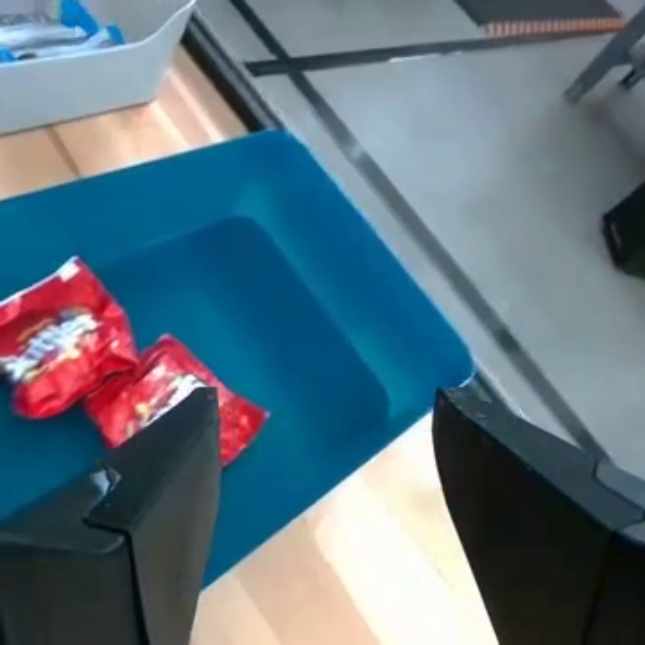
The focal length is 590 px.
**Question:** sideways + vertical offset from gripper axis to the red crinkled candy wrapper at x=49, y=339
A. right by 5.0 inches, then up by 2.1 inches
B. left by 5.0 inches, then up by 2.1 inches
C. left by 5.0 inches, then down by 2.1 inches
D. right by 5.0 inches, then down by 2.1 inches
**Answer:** C. left by 5.0 inches, then down by 2.1 inches

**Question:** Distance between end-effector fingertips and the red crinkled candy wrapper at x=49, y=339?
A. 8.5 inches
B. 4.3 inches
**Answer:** A. 8.5 inches

